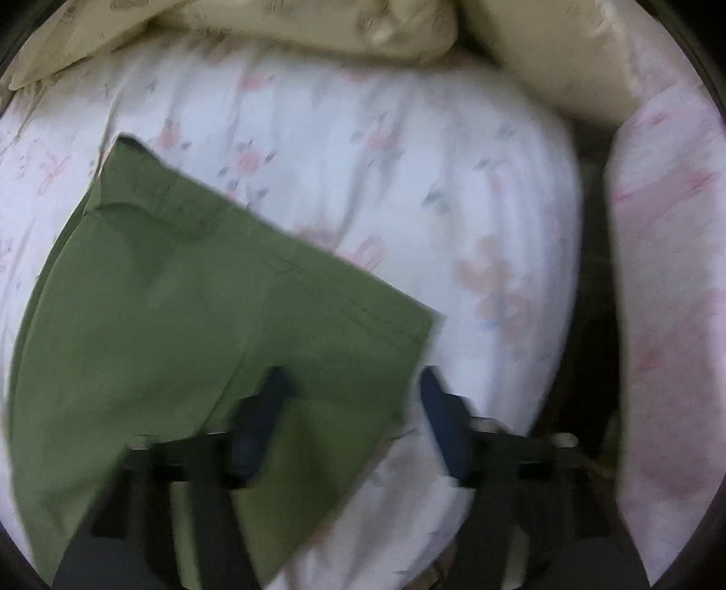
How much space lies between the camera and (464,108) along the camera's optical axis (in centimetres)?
16.9

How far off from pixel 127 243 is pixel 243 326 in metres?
0.093

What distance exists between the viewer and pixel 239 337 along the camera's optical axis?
0.132 metres

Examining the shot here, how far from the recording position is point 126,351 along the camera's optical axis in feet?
0.390

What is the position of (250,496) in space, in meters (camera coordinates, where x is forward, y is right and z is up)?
(0.118, -0.056, -0.106)

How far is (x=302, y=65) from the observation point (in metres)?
0.150

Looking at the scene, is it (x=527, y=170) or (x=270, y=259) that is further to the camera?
(x=527, y=170)

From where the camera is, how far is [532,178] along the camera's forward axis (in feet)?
0.555

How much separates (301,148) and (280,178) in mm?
24

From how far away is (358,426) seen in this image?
0.434 feet

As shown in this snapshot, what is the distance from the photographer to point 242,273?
5.41 inches

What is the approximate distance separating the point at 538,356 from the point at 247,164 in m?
0.224

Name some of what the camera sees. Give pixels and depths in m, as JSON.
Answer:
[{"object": "bed", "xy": [408, 172], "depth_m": 0.155}, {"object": "pants", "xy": [190, 317], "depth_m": 0.129}]

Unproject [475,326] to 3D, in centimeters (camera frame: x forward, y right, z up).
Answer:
(15.3, 7.2, -1.5)

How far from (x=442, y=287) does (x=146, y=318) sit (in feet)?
0.552

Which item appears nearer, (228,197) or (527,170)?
(228,197)

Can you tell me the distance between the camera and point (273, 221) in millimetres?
144
